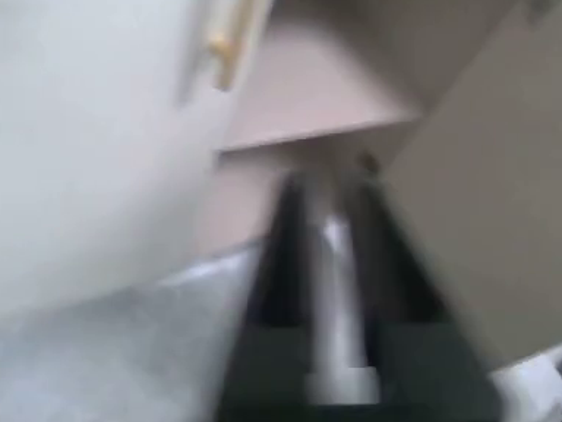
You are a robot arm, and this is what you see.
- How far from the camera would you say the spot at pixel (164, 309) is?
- ~86.8 centimeters
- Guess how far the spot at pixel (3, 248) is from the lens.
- ~47.9 centimeters
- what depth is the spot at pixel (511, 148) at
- ~66.4 centimeters
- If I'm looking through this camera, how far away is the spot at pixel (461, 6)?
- ~66.4 centimeters
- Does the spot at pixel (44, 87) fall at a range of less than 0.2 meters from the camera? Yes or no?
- no
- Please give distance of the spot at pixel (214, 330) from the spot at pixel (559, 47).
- ~69.3 centimeters
